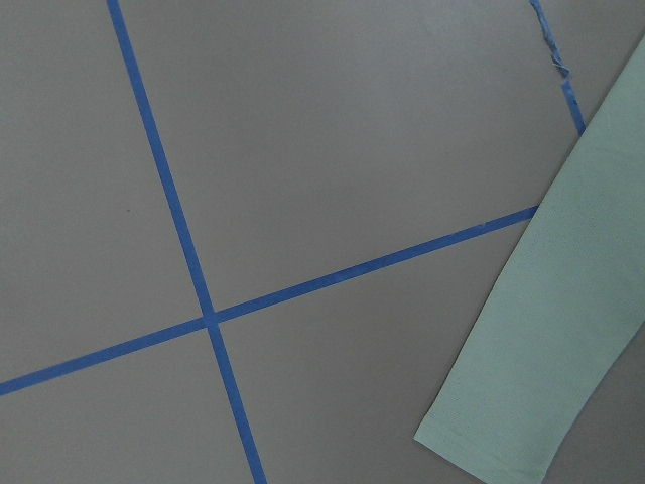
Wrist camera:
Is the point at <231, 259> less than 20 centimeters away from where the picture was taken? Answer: no
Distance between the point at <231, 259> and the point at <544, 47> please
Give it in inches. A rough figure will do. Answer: Roughly 15 inches in a straight line.
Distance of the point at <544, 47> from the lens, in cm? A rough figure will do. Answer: The camera is 47 centimeters from the point at <544, 47>.
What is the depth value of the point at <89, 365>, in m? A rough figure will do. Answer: Maybe 0.40 meters.
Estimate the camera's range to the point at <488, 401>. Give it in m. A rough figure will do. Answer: 0.43 meters from the camera.
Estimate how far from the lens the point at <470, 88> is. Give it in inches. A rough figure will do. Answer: Depth: 18 inches.
